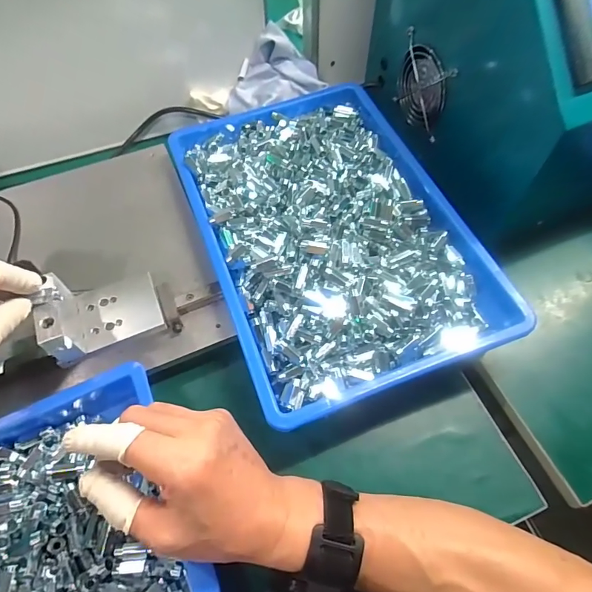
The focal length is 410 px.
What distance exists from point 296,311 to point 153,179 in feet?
0.80

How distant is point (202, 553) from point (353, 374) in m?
0.18

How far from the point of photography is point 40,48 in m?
0.47

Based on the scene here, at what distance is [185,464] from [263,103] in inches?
17.41

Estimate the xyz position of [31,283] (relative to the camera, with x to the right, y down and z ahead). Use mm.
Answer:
(-195, -9, 306)

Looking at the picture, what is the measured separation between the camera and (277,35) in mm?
510

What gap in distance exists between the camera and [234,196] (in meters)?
0.43

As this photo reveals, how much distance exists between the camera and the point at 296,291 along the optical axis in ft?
1.26

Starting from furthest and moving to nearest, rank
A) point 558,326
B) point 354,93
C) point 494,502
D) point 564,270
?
point 354,93 > point 564,270 > point 558,326 > point 494,502

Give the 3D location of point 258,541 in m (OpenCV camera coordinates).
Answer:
(-0.024, 0.155, 0.262)

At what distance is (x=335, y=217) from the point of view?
16.35 inches

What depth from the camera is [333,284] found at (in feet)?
1.26

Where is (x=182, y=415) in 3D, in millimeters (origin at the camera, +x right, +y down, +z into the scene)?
(-75, 79, 275)

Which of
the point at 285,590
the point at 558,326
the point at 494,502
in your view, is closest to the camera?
the point at 285,590

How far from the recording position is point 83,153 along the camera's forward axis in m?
0.54

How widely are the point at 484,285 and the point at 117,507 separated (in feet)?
1.14

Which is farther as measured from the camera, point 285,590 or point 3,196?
point 3,196

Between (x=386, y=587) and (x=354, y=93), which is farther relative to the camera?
(x=354, y=93)

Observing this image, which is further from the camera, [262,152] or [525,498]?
[262,152]

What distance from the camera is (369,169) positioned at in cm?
44.7

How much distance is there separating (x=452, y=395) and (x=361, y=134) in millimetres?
311

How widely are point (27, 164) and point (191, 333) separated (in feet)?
1.14

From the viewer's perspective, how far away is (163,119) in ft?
1.79
